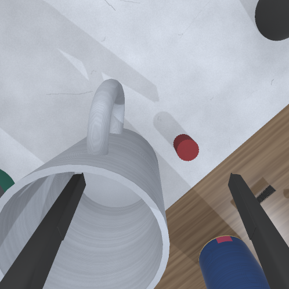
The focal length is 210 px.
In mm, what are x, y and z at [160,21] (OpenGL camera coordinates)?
(13, 98, -163)

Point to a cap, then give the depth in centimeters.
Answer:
(186,147), 16.1 centimeters

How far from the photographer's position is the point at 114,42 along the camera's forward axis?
0.168 m

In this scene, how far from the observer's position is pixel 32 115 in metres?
0.183

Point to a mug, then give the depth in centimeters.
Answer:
(104, 217), 17.9 centimeters

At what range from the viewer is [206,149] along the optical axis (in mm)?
186

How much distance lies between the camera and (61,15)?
6.47 inches

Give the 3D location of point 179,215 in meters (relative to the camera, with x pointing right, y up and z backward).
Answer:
(0.035, -0.070, -0.203)

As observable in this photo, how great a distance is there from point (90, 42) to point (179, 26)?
0.073 metres

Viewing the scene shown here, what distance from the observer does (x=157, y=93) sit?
0.176 metres

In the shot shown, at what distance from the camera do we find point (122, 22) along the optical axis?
164 millimetres

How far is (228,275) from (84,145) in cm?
15.1

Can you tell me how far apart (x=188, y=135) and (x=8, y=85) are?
0.155 m

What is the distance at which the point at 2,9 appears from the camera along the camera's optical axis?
0.165m

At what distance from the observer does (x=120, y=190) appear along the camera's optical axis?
19.2cm
